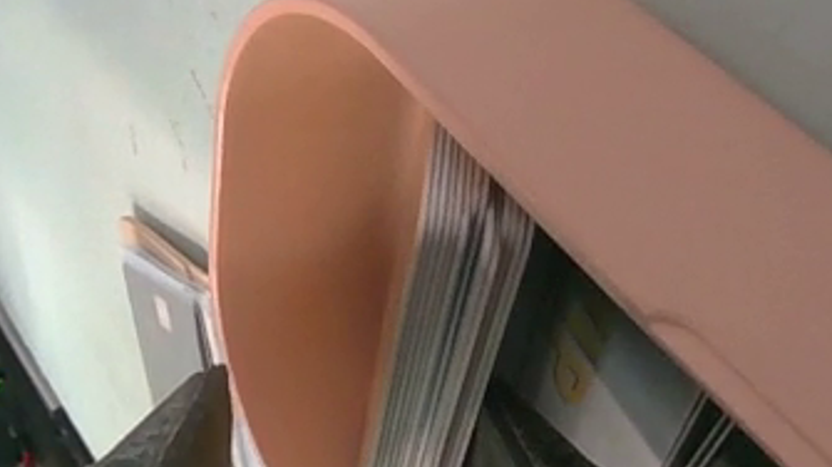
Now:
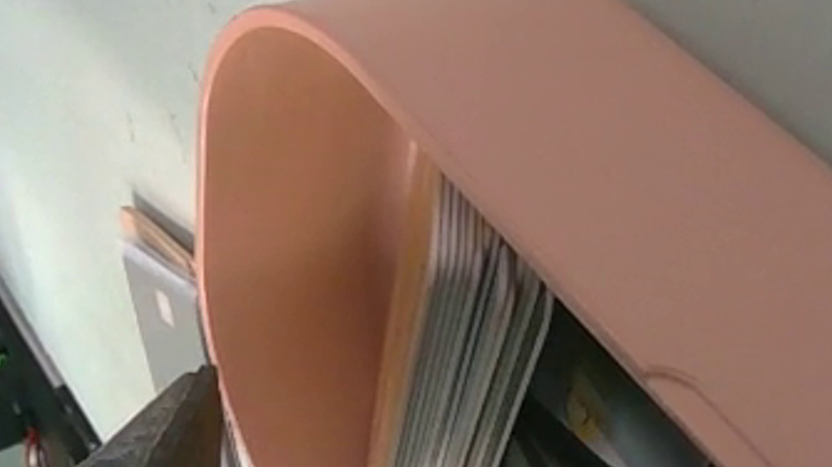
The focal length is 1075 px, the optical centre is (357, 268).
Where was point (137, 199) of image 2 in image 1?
[138, 209]
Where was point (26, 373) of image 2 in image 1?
[22, 397]
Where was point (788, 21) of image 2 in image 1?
out of view
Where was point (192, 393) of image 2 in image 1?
on the gripper
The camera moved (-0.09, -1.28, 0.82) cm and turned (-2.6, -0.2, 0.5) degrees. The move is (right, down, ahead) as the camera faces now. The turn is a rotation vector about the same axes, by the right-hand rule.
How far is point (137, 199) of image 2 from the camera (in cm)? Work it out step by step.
Same point in image 1: (138, 209)
Lens distortion: small
Corrected for the turn = (138, 209) rotated by (2.6, 0.2, -0.5) degrees = (140, 162)
Shift in y = 162 - 199 = -37 px
Pixels from centre = 162 - 268 = -106 px
Depth = (focal length × move down - pixels from centre × move ahead) / shift = (1075 × (-1.28) - (-106) × 0.82) / (-37) = (-1376 - (-86.92)) / (-37) = -1289.08 / (-37) = 34.8 cm
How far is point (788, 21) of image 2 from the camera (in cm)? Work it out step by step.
Same point in image 1: out of view, so can't triangulate
Estimated depth ≈ 11.7 cm
